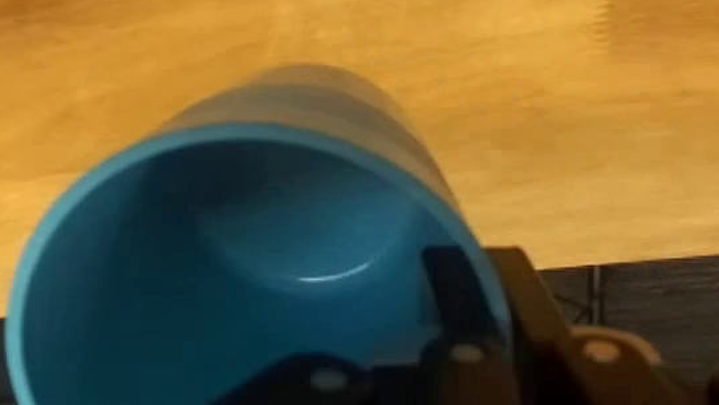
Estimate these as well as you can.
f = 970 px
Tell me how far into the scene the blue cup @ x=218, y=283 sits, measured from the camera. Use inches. 8.4 inches
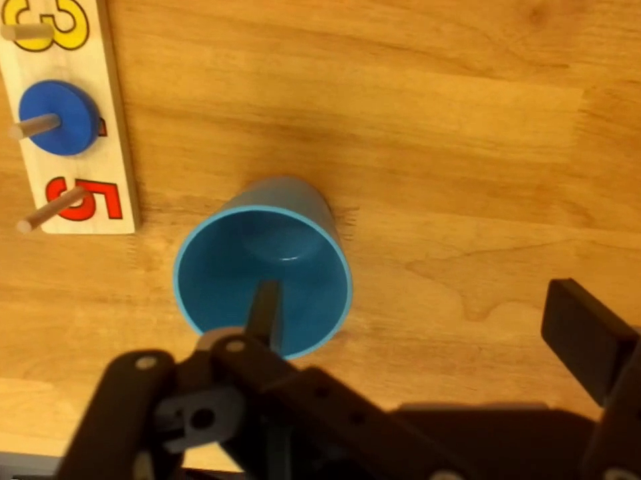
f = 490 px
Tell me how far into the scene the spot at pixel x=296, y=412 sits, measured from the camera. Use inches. 3.4 inches
